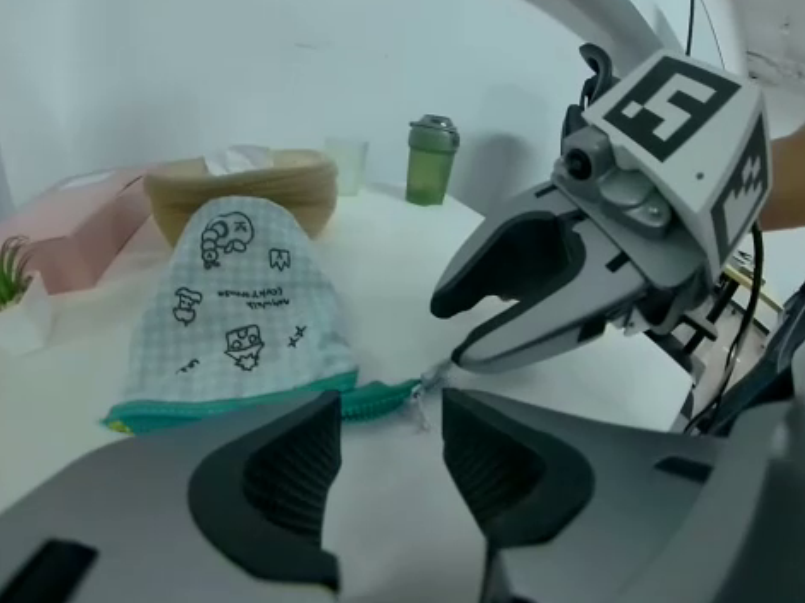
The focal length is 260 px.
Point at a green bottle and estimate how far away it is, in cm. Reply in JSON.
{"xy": [433, 139], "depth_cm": 38.6}
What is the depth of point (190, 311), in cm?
13.7
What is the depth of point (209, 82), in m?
0.392
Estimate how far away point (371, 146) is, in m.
0.588
